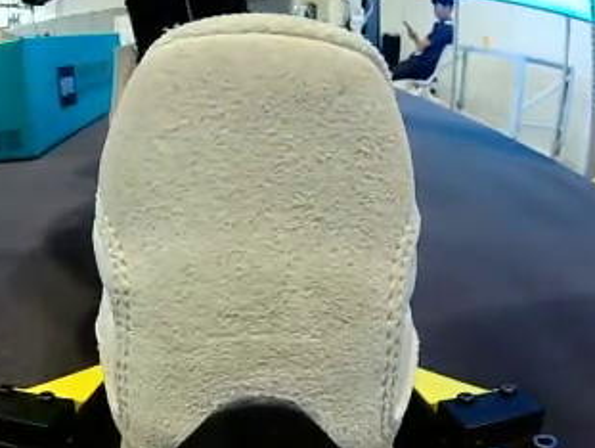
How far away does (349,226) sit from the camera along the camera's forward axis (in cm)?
6.5

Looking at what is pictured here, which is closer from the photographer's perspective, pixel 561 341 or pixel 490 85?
pixel 561 341

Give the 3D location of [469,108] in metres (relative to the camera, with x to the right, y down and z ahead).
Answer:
(1.929, -1.258, 4.076)

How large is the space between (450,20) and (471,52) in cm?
87.2

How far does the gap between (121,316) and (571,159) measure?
3773 mm

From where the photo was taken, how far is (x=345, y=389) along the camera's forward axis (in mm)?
66

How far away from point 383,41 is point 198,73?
434.9 cm

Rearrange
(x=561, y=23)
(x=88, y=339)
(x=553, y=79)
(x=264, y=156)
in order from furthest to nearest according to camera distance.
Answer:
(x=553, y=79), (x=561, y=23), (x=88, y=339), (x=264, y=156)

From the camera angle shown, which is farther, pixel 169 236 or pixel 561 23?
pixel 561 23

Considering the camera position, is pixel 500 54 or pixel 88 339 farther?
pixel 500 54

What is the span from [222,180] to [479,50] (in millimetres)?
3678

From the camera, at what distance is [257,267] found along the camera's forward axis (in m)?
0.063

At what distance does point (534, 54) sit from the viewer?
2771 millimetres

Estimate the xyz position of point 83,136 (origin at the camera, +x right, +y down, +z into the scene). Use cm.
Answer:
(-28.0, -11.4, 47.0)

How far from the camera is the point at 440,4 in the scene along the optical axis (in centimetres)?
281.0

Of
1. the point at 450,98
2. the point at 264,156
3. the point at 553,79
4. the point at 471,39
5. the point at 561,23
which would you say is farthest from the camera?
the point at 450,98

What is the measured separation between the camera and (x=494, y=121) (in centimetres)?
368.4

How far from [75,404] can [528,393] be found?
0.160 metres

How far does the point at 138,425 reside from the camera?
0.063 meters

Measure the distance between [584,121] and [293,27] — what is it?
11.740 ft

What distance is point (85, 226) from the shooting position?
0.818 ft

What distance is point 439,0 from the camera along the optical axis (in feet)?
9.244

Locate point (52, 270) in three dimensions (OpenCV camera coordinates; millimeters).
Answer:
(-138, 28, 198)
